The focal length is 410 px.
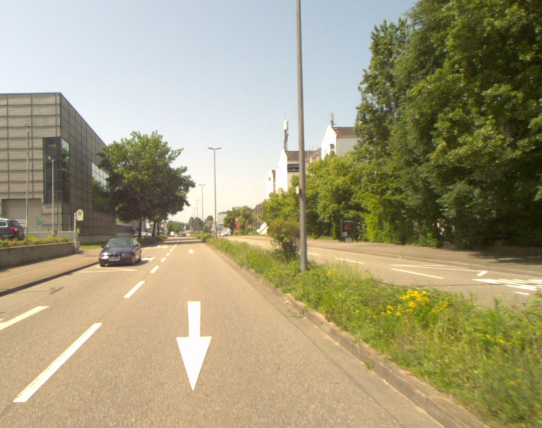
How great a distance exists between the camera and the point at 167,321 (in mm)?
7350

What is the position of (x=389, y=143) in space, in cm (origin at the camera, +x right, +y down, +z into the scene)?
(726, -450, 2942)

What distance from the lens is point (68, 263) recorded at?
19617mm

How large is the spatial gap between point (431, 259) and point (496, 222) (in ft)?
15.7

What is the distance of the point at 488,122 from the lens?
18.7 m

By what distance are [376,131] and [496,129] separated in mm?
16319

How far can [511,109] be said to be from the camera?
690 inches

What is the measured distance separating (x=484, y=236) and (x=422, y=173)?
444 cm

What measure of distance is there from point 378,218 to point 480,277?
2258 cm

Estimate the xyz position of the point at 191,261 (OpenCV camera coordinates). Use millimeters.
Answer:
(-4309, 2474, 20991)

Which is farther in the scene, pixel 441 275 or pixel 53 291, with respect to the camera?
pixel 441 275

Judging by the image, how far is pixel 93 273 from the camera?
16.1 metres

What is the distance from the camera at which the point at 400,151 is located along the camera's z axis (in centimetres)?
2615

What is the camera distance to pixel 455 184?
861 inches

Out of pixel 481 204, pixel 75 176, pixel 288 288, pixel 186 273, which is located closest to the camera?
pixel 288 288

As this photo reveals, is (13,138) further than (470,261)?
Yes

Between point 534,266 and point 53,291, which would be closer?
point 53,291

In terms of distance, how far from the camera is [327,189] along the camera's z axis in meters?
46.8

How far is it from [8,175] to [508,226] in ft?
133

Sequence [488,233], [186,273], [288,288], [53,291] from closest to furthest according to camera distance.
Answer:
[288,288] < [53,291] < [186,273] < [488,233]

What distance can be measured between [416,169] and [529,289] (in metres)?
13.8

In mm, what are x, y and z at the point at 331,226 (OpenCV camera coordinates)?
(6802, 1713, 54887)

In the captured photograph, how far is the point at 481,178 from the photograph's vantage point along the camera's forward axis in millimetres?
18538
